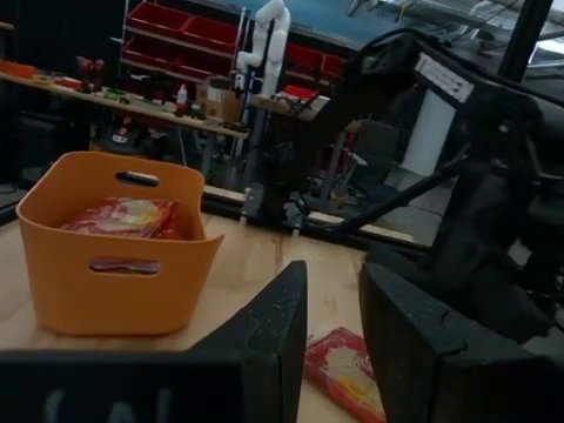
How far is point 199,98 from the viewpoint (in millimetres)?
3200

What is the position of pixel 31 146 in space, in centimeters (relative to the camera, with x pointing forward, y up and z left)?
(294.9, 49.0, 188.1)

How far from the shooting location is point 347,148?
3451 millimetres

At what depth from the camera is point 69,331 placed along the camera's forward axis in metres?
0.378

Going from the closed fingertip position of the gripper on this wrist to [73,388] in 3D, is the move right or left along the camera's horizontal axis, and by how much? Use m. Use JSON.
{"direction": "left", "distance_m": 0.036}

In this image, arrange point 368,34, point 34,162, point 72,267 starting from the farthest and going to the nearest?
point 368,34
point 34,162
point 72,267

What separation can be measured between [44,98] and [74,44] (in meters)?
1.065

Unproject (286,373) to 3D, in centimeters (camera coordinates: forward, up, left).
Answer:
(6.5, -2.8, -0.1)

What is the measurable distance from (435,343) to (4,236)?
602 mm

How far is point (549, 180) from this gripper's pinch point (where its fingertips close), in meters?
0.280

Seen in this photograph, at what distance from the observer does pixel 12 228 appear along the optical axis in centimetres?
54.4

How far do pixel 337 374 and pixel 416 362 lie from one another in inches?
14.59

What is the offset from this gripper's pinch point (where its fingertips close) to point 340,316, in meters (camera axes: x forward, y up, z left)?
(0.428, -0.130, -0.067)

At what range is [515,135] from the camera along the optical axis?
31.0 centimetres

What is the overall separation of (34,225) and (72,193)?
19.7 cm

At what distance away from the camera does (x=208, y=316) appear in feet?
1.509

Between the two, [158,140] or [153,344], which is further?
[158,140]

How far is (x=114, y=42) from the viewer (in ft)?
12.806

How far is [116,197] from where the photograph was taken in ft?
1.907

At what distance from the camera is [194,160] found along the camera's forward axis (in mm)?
3385

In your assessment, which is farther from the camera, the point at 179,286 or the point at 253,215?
the point at 253,215

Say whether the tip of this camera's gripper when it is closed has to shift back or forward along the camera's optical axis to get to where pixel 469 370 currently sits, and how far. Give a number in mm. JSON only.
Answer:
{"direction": "back", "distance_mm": 58}

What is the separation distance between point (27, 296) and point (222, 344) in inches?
17.53

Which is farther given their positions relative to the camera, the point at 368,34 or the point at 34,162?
the point at 368,34

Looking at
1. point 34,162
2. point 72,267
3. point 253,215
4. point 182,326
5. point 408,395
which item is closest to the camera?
point 408,395

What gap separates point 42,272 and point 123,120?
3.161m

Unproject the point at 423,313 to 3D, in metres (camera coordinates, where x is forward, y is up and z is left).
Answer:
(0.071, -0.020, -0.027)
